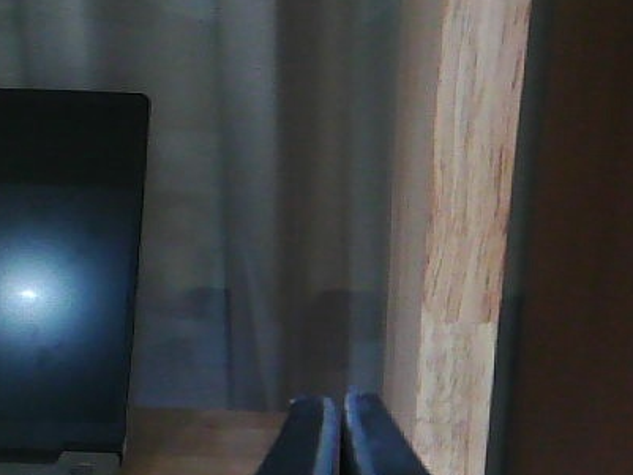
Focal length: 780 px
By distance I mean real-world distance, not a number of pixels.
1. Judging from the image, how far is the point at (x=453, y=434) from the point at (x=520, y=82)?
Around 12.0 cm, point to point.
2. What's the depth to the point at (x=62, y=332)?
I'd estimate 48.2 cm.
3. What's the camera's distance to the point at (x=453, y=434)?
That's 26.5 cm.
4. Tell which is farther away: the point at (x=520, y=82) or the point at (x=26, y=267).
Farther: the point at (x=26, y=267)
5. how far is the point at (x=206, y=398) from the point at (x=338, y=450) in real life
Somewhere around 56.9 cm.
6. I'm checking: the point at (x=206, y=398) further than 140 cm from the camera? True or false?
False.
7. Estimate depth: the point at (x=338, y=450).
It's roughly 10.2 cm from the lens.
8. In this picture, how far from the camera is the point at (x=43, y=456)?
The depth is 47.6 cm.
